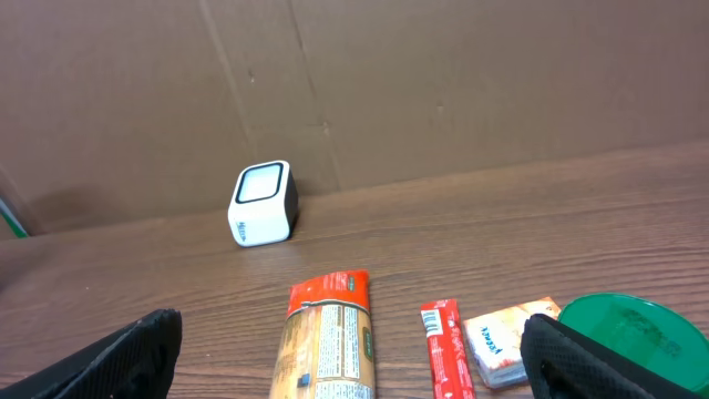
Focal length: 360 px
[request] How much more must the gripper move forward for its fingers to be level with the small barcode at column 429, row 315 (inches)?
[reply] About 7.2 inches.
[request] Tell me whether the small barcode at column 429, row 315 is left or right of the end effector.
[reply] Right.
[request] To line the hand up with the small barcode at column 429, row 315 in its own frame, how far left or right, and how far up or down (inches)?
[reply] 2.8 inches right; 6.4 inches down.
